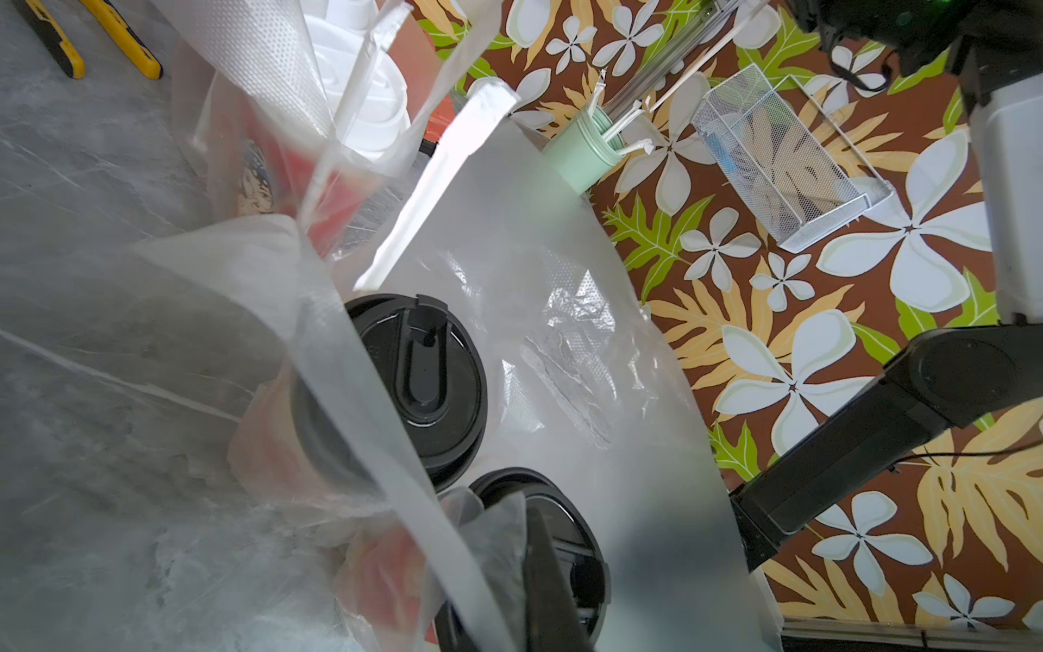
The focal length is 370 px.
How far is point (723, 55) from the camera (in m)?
0.711
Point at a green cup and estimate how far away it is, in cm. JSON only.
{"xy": [577, 152], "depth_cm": 59.6}
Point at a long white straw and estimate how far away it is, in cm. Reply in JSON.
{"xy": [736, 28], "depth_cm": 69.1}
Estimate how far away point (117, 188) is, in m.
0.261
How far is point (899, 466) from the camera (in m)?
0.558
